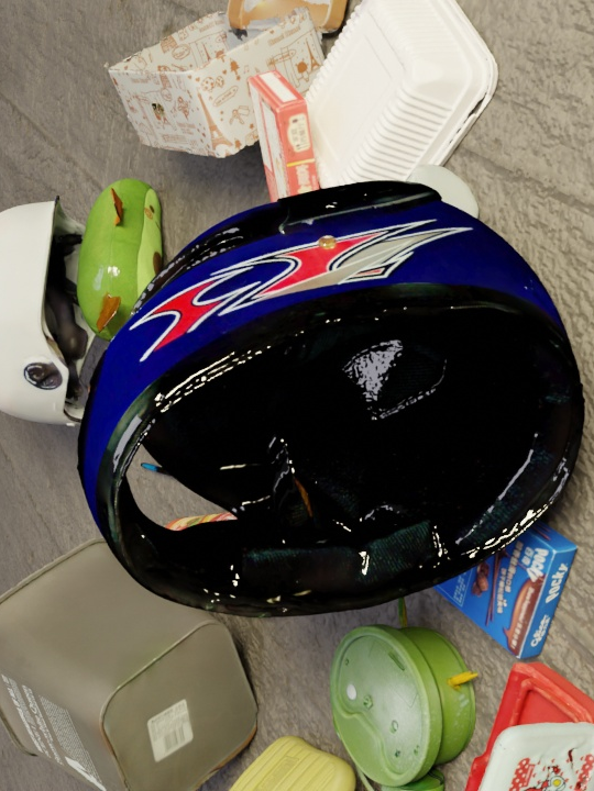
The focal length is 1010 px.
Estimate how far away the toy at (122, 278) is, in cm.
108.0
